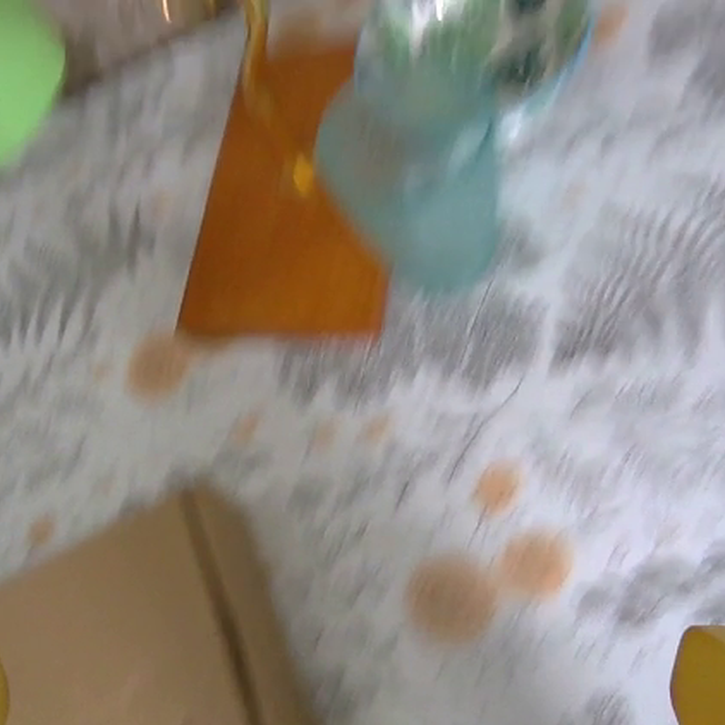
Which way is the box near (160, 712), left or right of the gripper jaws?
Left
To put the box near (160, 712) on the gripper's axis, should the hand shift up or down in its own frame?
Down
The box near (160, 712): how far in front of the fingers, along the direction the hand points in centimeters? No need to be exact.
13 cm
